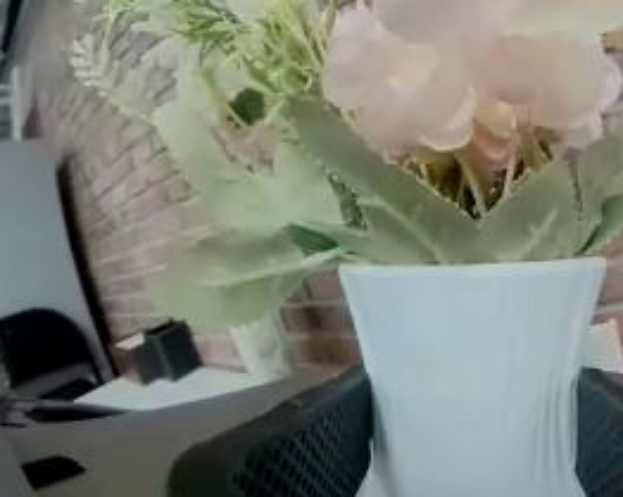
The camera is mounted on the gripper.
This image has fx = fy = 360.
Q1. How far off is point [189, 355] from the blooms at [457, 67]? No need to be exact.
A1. 0.97 metres

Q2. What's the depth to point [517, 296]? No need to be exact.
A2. 0.07 metres

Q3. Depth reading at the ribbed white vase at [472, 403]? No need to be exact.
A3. 0.08 metres

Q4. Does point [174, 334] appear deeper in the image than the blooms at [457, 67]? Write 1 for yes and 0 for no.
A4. 1

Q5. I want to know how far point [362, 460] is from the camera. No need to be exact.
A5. 0.10 metres

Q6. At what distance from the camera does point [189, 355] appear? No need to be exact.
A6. 0.93 metres

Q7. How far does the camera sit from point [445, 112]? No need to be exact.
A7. 0.07 metres

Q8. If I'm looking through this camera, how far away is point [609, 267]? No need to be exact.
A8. 0.31 metres

